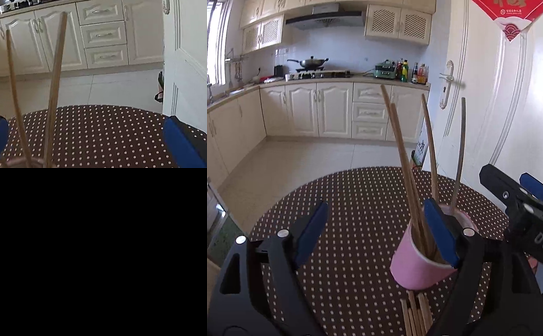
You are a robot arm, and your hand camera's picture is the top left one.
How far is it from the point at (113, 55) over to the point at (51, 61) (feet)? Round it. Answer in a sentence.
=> The distance is about 2 feet.
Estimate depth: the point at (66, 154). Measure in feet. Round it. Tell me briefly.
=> 1 foot.
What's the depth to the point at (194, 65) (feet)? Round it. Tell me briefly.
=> 2 feet from the camera.
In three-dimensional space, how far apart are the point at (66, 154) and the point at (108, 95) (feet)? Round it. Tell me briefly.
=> roughly 4 feet
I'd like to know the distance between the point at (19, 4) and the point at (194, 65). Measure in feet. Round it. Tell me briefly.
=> roughly 6 feet
